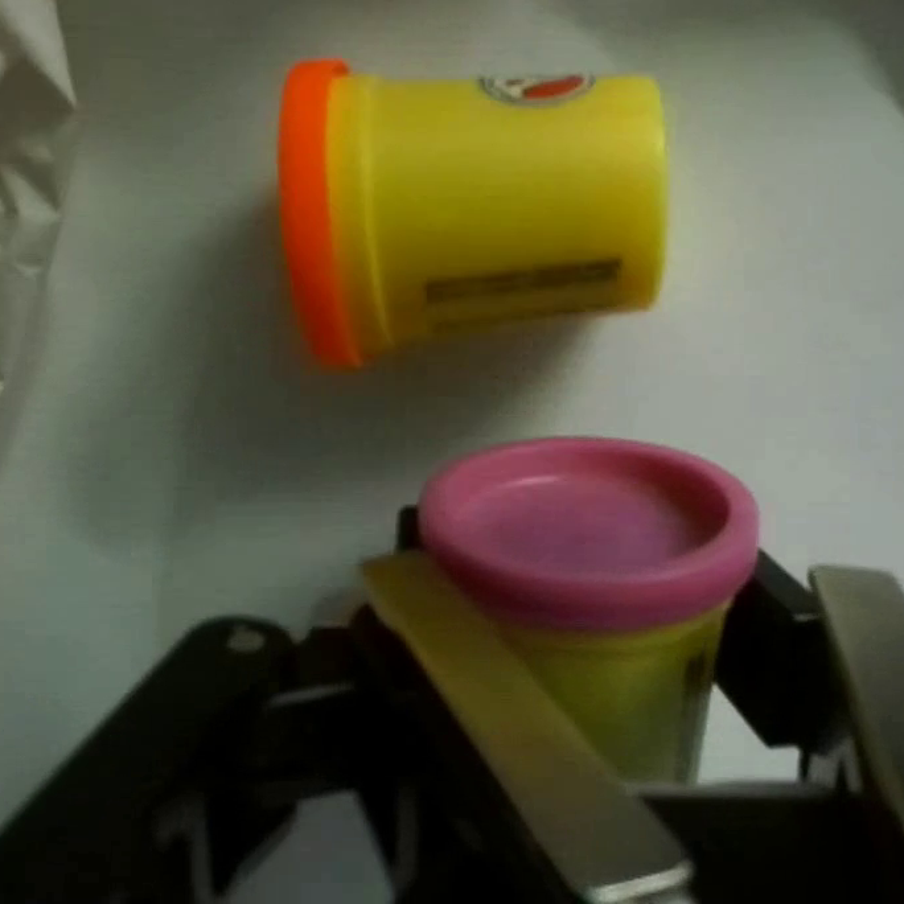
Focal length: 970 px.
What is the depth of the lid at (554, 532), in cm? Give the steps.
Real size ≈ 4.6 cm
Opposite edges: (421, 528), (758, 539)
Apparent size = √((758 - 421)² + (539 - 528)²) = 337 px
Distance from the camera = focal length · real size / apparent size = 970 · 4.6 / 337 = 13.2 cm
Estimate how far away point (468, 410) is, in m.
0.19
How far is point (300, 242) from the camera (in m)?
0.14
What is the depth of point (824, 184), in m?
0.17
